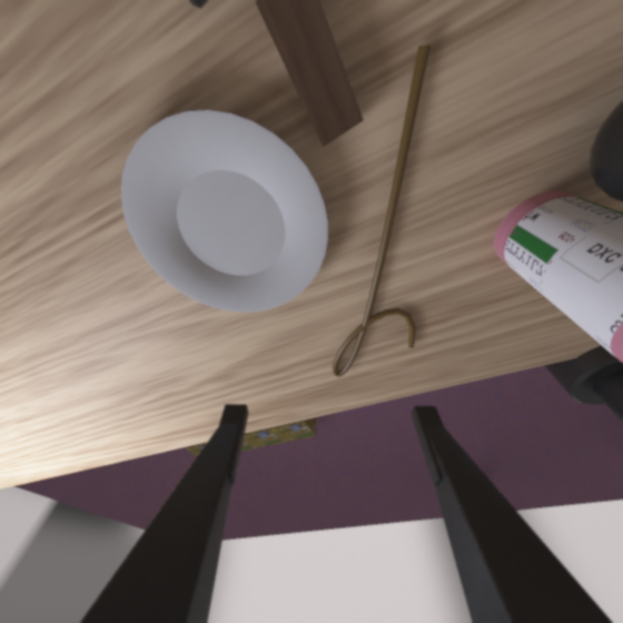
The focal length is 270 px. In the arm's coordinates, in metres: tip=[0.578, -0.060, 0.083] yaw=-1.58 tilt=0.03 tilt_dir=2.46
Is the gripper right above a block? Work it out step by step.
Block: pixel (313, 65)
Spot straight below the gripper: (323, 258)
Offset right in the picture ≈ -0.011 m
Offset up in the picture ≈ 0.116 m
Picture right, in the arm's axes = (cos(yaw), sin(yaw)) = (cos(-1.58), sin(-1.58)) = (-0.009, -1.000)
Picture up, in the arm's axes = (-sin(yaw), cos(yaw)) = (1.000, -0.009)
Move = offset right × picture right + offset up × picture up = -0.011 × (-0.009, -1.000) + 0.116 × (1.000, -0.009) = (0.116, 0.010) m
New position = tip + move = (0.578, -0.060) + (0.116, 0.010) = (0.694, -0.050) m
Distance to move = √(0.116² + 0.010²) = 0.116 m
Lined up (within 0.02 m)? 0.116 ≥ 0.02, so no
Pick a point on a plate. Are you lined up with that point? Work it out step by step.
Plate: pixel (224, 210)
Spot straight below the gripper: (323, 258)
Offset right in the picture ≈ -0.074 m
Offset up in the picture ≈ 0.037 m
Picture right, in the arm's axes = (cos(yaw), sin(yaw)) = (cos(-1.58), sin(-1.58)) = (-0.009, -1.000)
Picture up, in the arm's axes = (-sin(yaw), cos(yaw)) = (1.000, -0.009)
Move = offset right × picture right + offset up × picture up = -0.074 × (-0.009, -1.000) + 0.037 × (1.000, -0.009) = (0.038, 0.074) m
New position = tip + move = (0.578, -0.060) + (0.038, 0.074) = (0.616, 0.014) m
Distance to move = √(0.038² + 0.074²) = 0.083 m
Lined up (within 0.02 m)? 0.083 ≥ 0.02, so no
